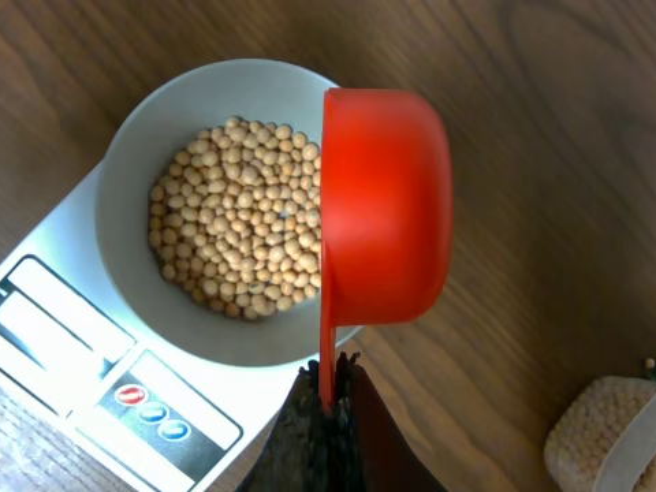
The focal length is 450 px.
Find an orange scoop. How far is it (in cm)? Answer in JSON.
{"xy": [387, 178], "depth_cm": 8.7}
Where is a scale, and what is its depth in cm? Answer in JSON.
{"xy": [163, 410], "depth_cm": 22.7}
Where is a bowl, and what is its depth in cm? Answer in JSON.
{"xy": [257, 89], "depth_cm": 18.3}
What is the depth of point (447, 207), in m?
0.092
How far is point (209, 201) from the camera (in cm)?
19.6
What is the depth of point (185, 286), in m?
0.200
